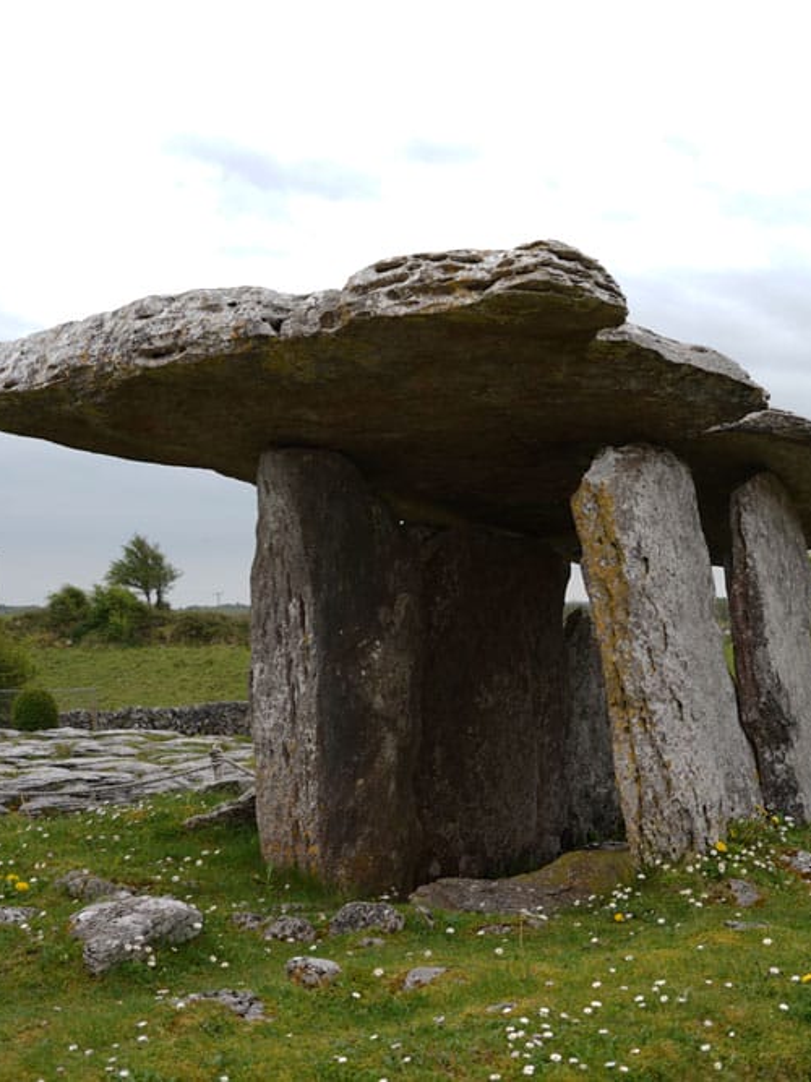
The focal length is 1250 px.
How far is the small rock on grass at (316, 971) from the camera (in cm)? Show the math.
Endpoints: (285, 971), (341, 971)
Physical size ≈ 34.3 cm
Size in pixels = 341 − 285 = 56 px
Depth = focal length × physical size / size in pixels = 1250 × 34.3 / 56 = 765.6 cm
